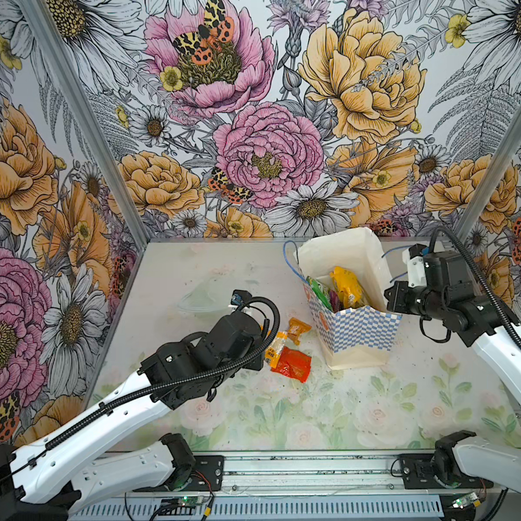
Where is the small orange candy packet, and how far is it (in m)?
(297, 327), 0.975 m
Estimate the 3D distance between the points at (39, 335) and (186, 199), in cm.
58.7
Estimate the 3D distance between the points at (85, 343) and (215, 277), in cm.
41.4
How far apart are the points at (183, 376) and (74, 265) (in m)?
0.607
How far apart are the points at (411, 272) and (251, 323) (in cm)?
35.9
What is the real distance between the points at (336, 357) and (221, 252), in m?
0.590
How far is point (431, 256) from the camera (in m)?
0.588
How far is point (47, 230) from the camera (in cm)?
76.3
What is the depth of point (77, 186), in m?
0.879
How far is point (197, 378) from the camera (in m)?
0.441
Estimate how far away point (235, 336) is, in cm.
49.2
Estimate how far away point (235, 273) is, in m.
1.121
